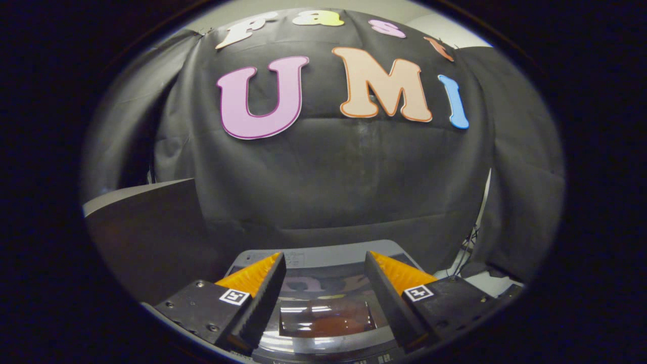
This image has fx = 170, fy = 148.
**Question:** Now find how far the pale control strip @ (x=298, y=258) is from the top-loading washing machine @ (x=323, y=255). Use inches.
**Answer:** around 2.1 inches

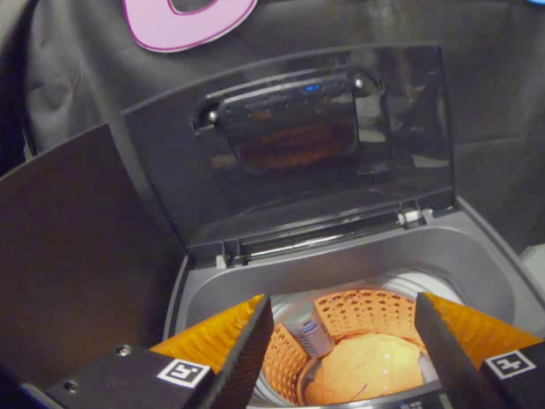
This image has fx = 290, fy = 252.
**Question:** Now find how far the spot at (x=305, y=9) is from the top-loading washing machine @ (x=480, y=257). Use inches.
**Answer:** around 19.0 inches

